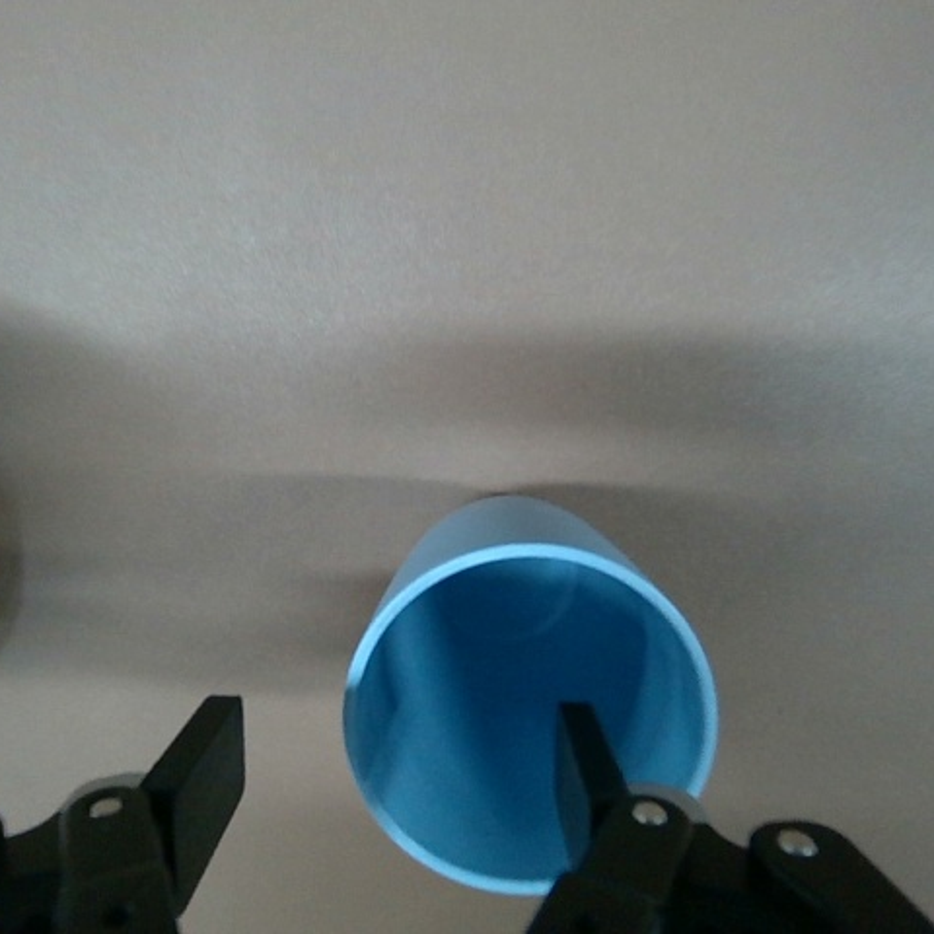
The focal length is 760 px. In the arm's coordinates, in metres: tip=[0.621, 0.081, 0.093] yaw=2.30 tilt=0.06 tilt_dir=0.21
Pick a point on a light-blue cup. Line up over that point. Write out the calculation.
Light-blue cup: pixel (510, 613)
Where the gripper would land: (402, 738)
Gap right in the picture ~ 0.030 m
Gap up in the picture ~ 0.000 m
Picture right, in the arm's axes = (cos(yaw), sin(yaw)) = (cos(2.30), sin(2.30)) = (-0.666, 0.746)
Picture up, in the arm's axes = (-sin(yaw), cos(yaw)) = (-0.746, -0.666)
Move = gap right * picture right + gap up * picture up = 0.030 * (-0.666, 0.746) + 0.000 * (-0.746, -0.666) = (-0.020, 0.022) m
Goal = tip + move = (0.621, 0.081) + (-0.020, 0.022) = (0.601, 0.103) m
Distance to move = sqrt((-0.020)**2 + 0.022**2) = 0.030 m
Lined up already (within 0.02 m)? 0.030 >= 0.02, so no
